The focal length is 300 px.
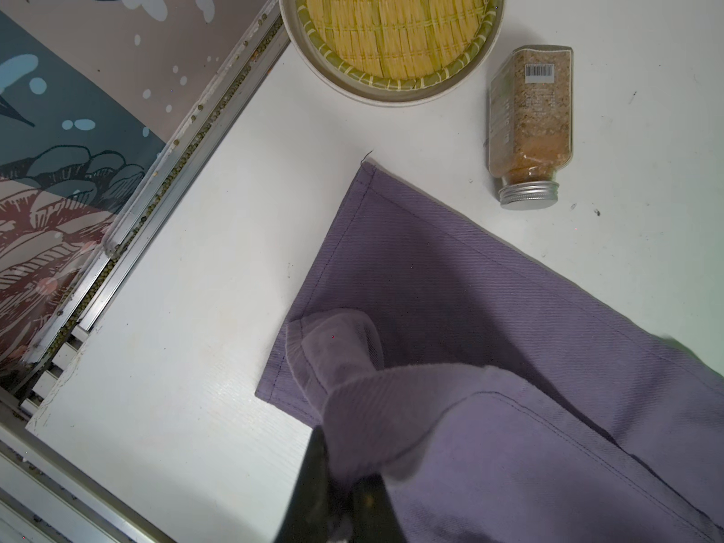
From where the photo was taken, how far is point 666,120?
316 millimetres

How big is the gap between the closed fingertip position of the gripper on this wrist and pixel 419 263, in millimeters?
206

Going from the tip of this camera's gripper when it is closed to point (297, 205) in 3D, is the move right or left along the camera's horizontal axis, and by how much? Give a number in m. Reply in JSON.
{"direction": "left", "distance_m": 0.052}

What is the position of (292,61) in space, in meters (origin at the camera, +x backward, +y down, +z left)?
(-0.276, -0.184, 0.066)

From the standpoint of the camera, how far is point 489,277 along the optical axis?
29.2cm

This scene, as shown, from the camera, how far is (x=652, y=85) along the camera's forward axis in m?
0.316

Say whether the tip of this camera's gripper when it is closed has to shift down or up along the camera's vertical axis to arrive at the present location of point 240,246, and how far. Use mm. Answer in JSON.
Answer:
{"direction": "up", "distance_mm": 70}

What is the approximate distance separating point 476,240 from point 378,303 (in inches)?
4.17

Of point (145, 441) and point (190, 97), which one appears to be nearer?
point (145, 441)

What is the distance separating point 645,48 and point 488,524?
17.38 inches

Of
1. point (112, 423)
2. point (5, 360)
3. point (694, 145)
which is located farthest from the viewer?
point (694, 145)

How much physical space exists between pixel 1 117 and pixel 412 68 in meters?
0.295

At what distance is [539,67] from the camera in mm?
246

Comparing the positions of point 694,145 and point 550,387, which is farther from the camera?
point 694,145

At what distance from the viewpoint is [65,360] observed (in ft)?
0.866

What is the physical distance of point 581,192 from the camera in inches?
11.99

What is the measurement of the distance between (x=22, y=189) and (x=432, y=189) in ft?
1.074

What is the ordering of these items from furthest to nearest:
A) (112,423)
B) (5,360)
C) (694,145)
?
(694,145) > (5,360) > (112,423)

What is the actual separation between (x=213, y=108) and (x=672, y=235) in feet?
1.554

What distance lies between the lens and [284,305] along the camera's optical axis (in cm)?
27.1

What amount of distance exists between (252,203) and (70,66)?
5.78 inches

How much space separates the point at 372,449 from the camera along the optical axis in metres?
0.079

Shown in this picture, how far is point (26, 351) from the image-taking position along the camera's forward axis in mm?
284

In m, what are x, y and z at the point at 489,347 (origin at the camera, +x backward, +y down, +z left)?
(-0.290, 0.065, -0.114)

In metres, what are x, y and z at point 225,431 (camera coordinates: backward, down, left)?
(-0.262, 0.133, 0.121)

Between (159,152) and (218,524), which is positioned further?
(159,152)

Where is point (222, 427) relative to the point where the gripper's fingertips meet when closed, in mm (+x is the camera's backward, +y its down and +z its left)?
(-166, 81, 116)
